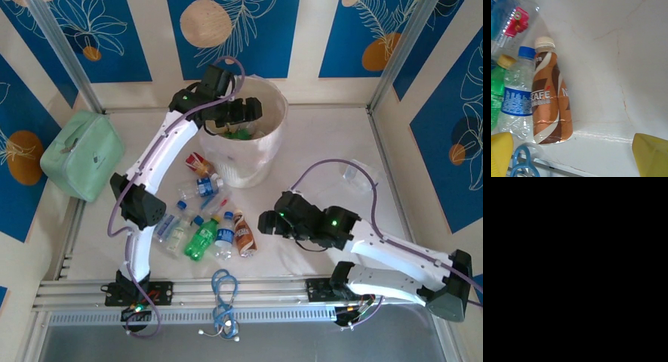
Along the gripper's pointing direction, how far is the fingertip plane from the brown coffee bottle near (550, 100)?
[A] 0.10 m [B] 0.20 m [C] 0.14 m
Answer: A
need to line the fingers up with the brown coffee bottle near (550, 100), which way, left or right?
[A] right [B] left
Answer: B
